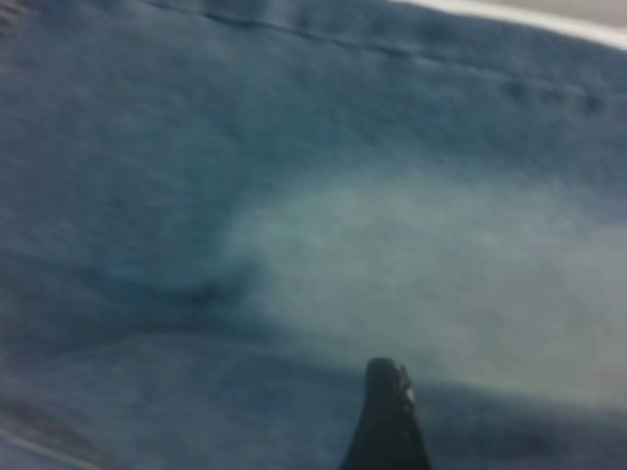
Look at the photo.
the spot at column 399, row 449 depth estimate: 3.5 in
